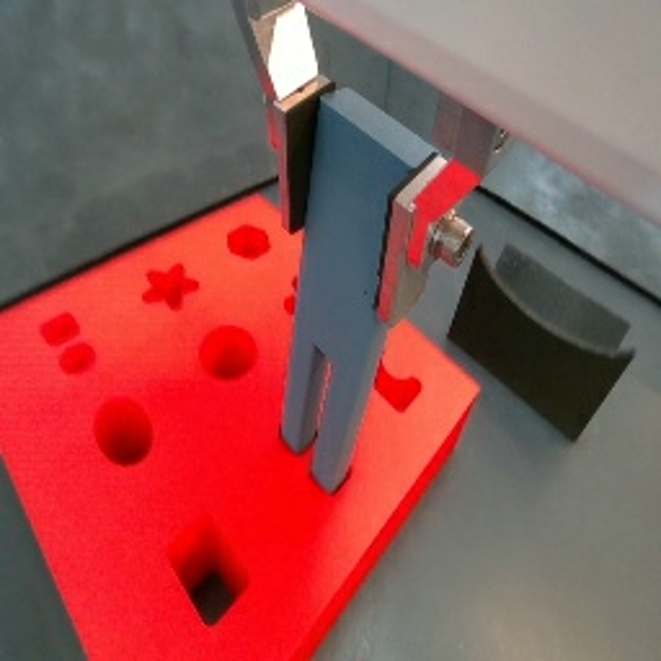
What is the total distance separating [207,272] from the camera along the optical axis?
0.972 feet

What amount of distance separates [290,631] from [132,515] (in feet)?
0.28

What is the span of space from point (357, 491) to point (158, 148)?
322 mm

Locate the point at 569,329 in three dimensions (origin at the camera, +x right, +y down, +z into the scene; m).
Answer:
(0.229, -0.003, 0.372)

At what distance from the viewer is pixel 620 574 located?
259 mm

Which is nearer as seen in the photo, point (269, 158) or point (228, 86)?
point (228, 86)

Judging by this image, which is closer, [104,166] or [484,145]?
[484,145]

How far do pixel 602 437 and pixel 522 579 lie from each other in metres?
0.14

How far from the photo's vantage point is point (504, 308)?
31.9 centimetres

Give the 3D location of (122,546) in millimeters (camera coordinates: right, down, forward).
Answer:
(-91, 72, 181)

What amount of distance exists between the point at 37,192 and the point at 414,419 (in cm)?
32.6

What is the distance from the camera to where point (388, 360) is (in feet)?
0.88

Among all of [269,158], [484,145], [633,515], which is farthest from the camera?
[269,158]

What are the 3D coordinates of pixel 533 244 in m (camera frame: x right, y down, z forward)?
(0.254, -0.081, 0.484)

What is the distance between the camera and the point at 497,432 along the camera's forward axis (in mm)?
313

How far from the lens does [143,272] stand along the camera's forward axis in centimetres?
28.7

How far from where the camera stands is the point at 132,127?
378mm

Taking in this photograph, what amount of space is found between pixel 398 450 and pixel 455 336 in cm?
15.9

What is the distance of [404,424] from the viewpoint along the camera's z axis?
241 millimetres

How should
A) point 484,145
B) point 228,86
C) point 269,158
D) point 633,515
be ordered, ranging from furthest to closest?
point 269,158, point 228,86, point 633,515, point 484,145

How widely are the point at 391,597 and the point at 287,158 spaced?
0.638ft

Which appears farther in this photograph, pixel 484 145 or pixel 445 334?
pixel 445 334

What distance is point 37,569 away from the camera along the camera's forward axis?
21.7 centimetres
